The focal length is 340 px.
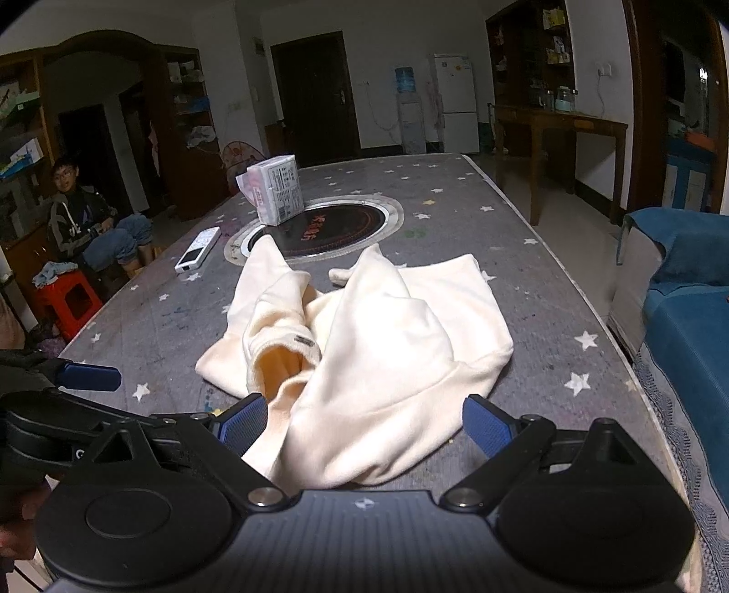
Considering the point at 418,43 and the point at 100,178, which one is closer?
the point at 100,178

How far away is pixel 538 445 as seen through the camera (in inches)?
2.83

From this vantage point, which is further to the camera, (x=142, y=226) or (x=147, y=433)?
(x=142, y=226)

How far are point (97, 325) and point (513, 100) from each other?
4.76 metres

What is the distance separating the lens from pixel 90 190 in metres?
1.53

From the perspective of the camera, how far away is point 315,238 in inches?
20.46

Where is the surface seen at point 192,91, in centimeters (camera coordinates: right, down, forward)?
(-204.3, -267.4, 300.6)

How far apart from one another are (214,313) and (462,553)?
386 mm

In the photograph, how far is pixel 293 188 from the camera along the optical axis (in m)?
0.61

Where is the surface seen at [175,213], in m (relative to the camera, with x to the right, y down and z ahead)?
(-2.375, -1.292, 3.661)

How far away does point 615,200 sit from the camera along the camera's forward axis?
1.85 meters

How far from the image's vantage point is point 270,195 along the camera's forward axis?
1.867ft

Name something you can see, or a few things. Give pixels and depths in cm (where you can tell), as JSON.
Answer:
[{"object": "person", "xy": [87, 224], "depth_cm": 147.1}, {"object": "blue sofa", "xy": [684, 329]}]

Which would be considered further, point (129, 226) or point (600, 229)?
point (600, 229)

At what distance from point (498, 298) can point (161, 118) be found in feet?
13.38

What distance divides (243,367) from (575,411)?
10.28 inches

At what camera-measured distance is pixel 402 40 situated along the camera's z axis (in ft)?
11.35

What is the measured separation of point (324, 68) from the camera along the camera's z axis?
378.3 cm
